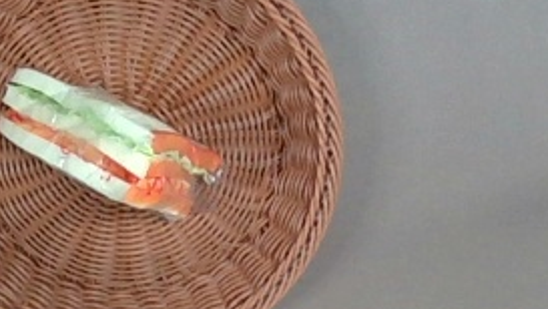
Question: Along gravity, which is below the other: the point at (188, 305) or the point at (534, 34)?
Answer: point at (534, 34)

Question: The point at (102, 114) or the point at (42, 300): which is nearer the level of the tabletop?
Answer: point at (42, 300)

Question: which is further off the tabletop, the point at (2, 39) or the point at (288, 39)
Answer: point at (288, 39)

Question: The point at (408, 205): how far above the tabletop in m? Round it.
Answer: 0.00

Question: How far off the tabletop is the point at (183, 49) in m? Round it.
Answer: 0.02

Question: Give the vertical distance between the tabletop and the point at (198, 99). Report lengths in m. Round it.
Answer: 0.02

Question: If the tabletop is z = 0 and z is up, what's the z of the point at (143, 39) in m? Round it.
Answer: 0.02

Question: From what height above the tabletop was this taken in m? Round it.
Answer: 0.56

